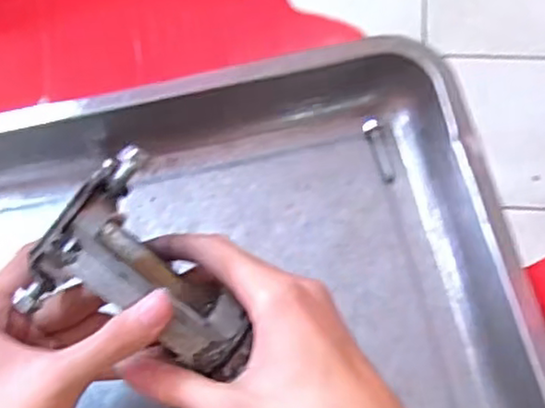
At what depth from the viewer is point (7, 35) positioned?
1.597 ft

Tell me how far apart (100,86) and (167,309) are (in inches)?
11.11

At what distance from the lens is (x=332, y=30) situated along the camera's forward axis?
0.513m

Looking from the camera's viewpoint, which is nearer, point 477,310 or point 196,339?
point 196,339

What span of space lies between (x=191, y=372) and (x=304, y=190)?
0.184 metres

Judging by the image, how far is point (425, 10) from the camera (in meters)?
0.959

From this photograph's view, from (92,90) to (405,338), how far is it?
293mm

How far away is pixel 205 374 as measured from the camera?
0.300 metres

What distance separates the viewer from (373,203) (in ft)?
1.481

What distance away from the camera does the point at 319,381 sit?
0.891 feet

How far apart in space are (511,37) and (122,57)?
60.4 centimetres

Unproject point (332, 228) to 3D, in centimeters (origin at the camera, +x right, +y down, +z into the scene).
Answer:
(3.7, 1.8, 44.1)

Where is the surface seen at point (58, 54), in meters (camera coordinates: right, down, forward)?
(-0.161, -0.111, 0.503)

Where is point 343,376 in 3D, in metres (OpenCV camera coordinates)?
(0.029, 0.072, 0.276)

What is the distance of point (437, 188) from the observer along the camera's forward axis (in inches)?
17.36

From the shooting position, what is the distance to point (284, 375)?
27.7 centimetres

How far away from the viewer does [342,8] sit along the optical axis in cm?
95.0

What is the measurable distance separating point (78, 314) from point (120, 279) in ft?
0.191

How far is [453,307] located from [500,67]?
0.605 m
